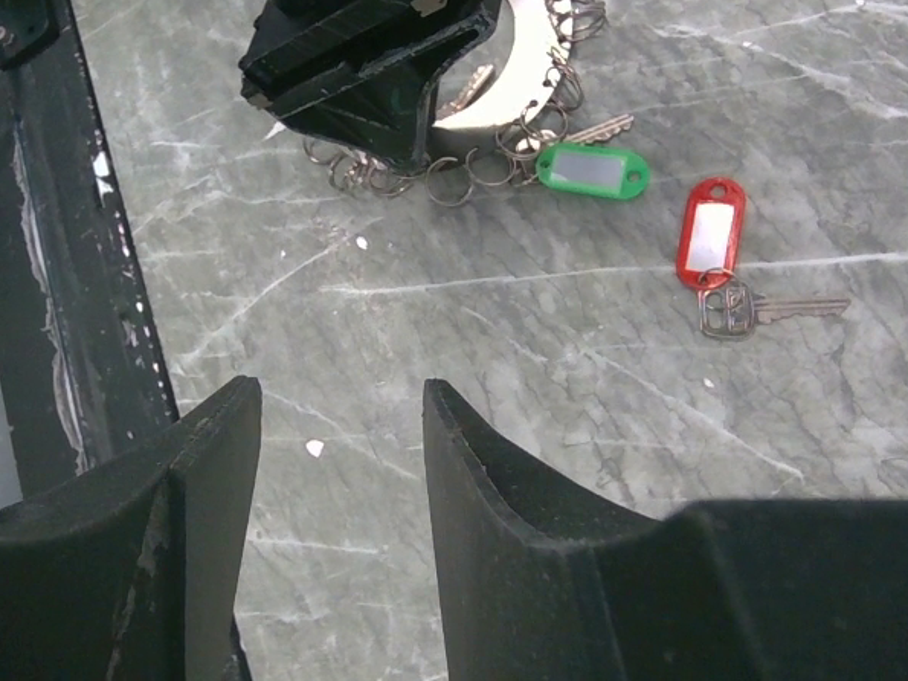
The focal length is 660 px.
How long is the red tag at column 716, row 199 please, in centimetres? Number only.
=> 5.0
